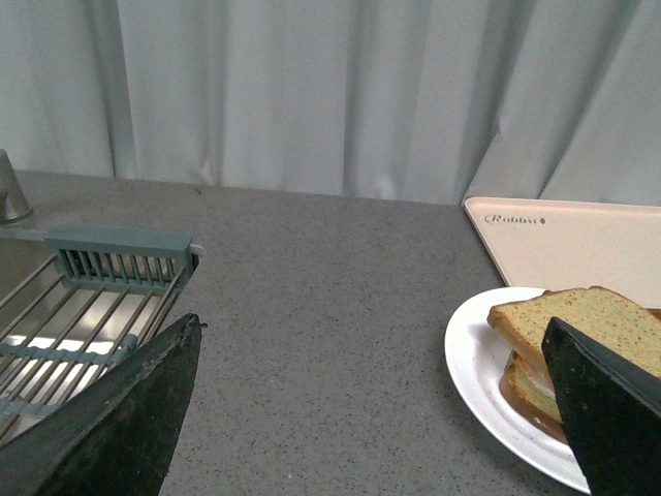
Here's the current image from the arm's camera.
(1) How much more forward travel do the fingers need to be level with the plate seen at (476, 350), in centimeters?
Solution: 21.9 cm more.
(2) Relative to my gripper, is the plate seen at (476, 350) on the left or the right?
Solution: Right, I think.
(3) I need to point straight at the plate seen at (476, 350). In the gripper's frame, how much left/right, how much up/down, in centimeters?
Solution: It's 13.3 cm to the right and 21.0 cm down.
